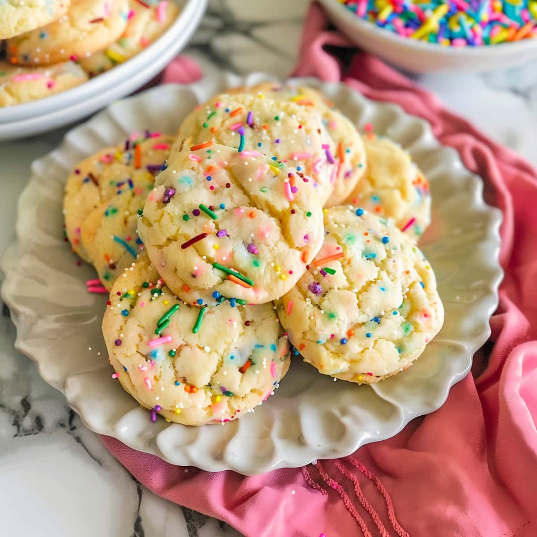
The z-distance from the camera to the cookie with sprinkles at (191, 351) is 341 millimeters.
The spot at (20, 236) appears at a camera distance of 390 millimeters.
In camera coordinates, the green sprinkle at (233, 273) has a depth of 332 millimeters.
